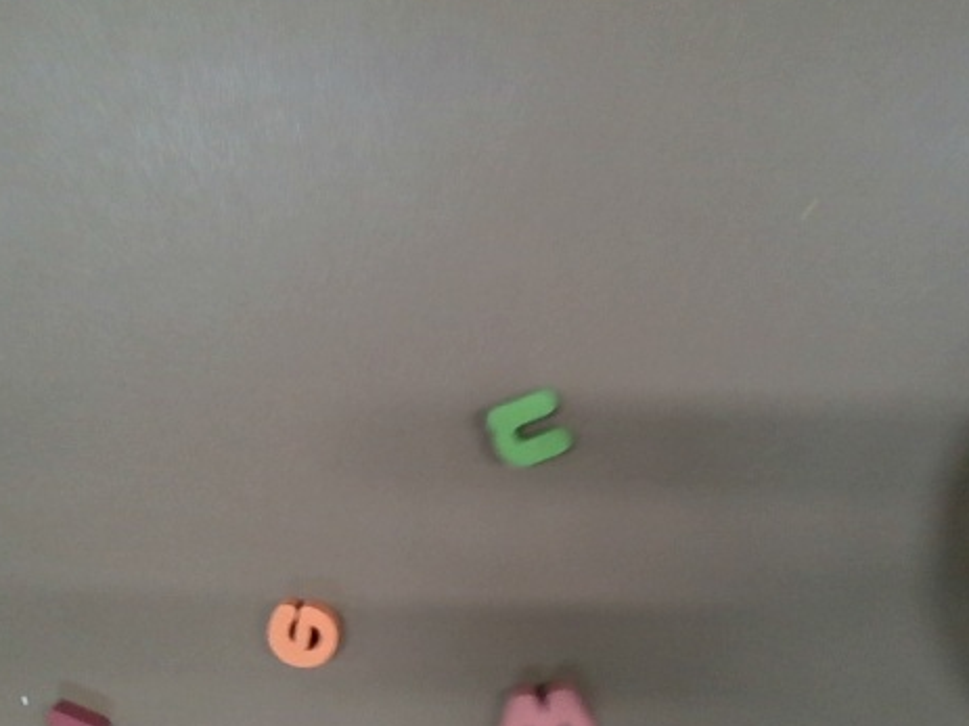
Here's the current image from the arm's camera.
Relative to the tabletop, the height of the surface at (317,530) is 0.0 cm.
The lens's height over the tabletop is 28.7 cm.
